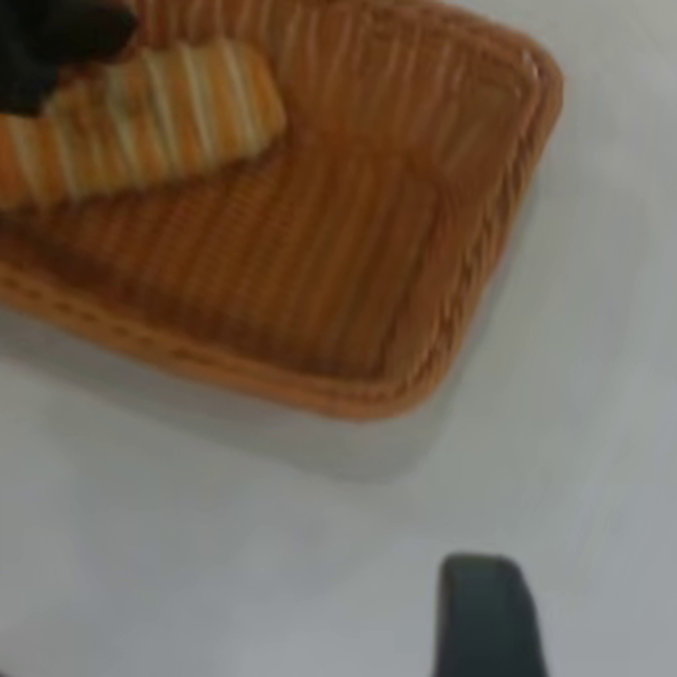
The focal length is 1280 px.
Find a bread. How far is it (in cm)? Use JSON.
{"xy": [173, 114], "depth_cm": 58.7}
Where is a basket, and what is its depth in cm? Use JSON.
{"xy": [315, 275], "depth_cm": 59.9}
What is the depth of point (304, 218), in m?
0.61
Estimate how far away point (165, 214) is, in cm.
61.1
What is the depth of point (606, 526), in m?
0.57
